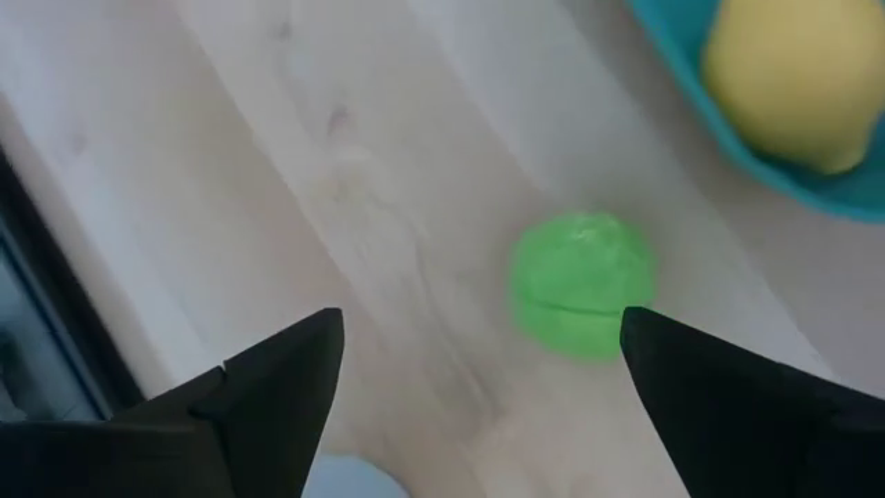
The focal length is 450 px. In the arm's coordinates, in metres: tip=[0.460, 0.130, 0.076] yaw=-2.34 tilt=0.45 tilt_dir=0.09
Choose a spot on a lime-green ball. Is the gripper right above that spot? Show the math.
Lime-green ball: pixel (581, 282)
Going straight down, the gripper lands at: (519, 304)
Error right in the image: about 0.020 m
Error up in the image: about 0.008 m
Image right, in the arm's axes = (cos(yaw), sin(yaw)) = (cos(-2.34), sin(-2.34)) = (-0.696, -0.718)
Image up, in the arm's axes = (-sin(yaw), cos(yaw)) = (0.718, -0.696)
Move = error right * image right + error up * image up = 0.020 * (-0.696, -0.718) + 0.008 * (0.718, -0.696) = (-0.008, -0.020) m
New position = tip + move = (0.460, 0.130) + (-0.008, -0.020) = (0.452, 0.110) m
Length of the move = sqrt((-0.008)^2 + (-0.020)^2) = 0.022 m
Lined up (within 0.02 m)? 0.022 >= 0.02, so no
